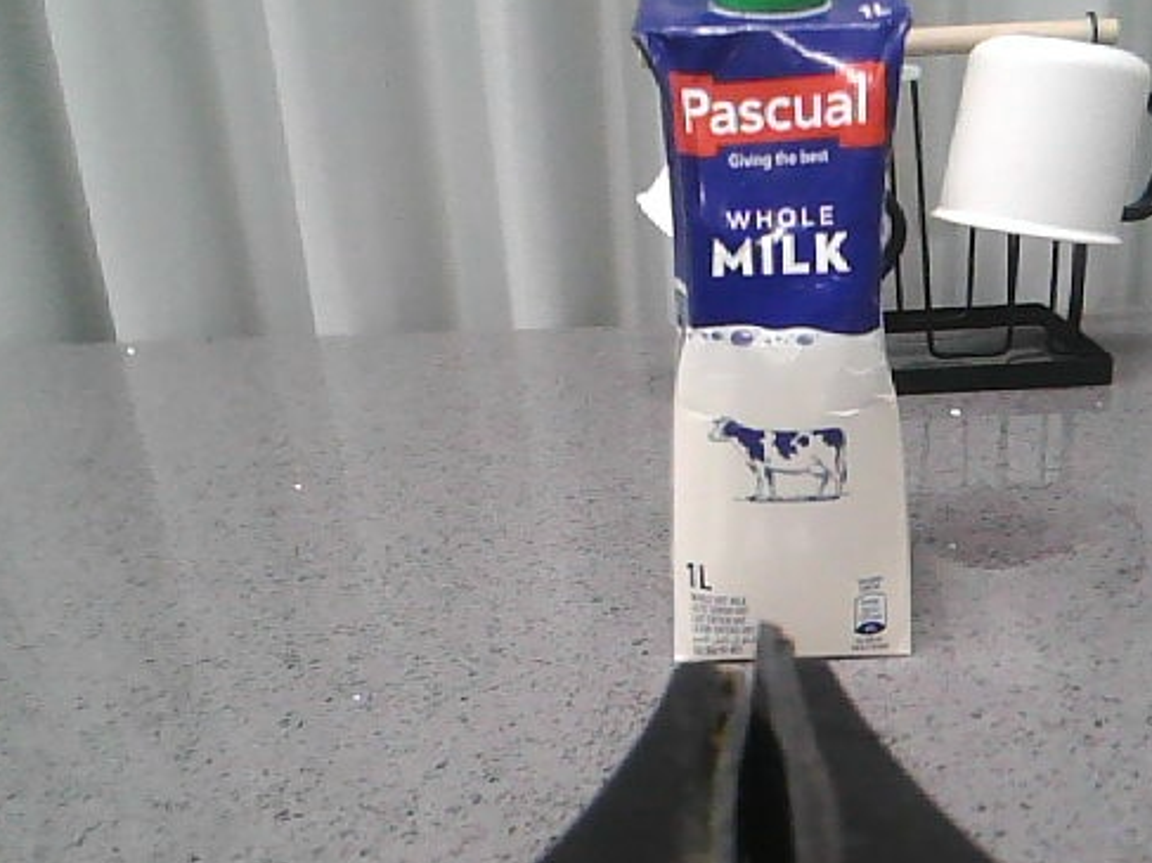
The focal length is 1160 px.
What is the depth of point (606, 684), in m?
0.358
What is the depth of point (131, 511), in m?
0.502
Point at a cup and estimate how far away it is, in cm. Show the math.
Position in the image: (1046, 121)
Endpoints: (1050, 236), (1082, 43)
Apparent span = √((1082 − 1050)² + (236 − 43)²) = 196 px
Physical span ≈ 8.7 cm
Distance from the camera = focal length × physical span ÷ apparent span = 1160 × 8.7 ÷ 196 = 51.5 cm
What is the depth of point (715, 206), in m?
0.306
